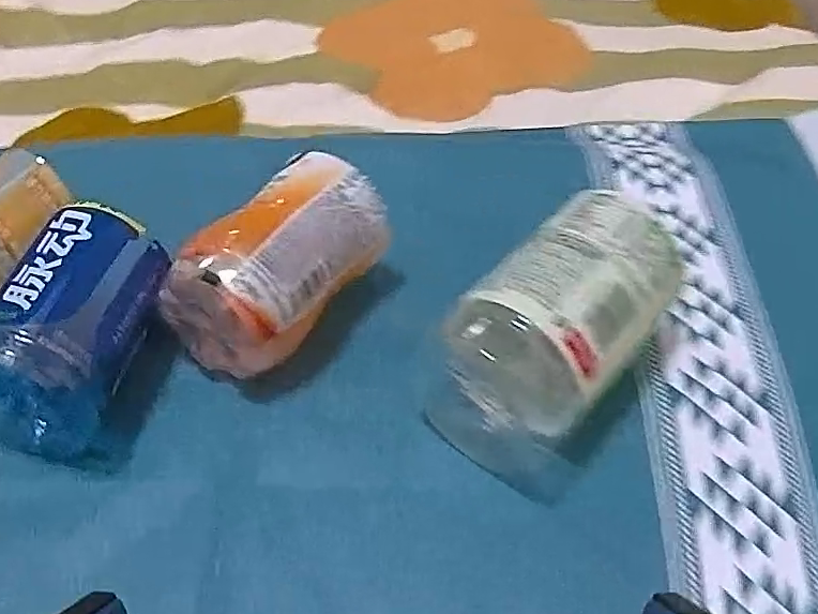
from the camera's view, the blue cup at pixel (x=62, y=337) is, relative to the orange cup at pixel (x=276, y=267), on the left.
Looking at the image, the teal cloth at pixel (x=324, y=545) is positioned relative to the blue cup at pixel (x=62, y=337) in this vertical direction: down.
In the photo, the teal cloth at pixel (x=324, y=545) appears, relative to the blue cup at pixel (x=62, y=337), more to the right.
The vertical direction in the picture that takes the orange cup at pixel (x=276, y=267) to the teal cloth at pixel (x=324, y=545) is down.
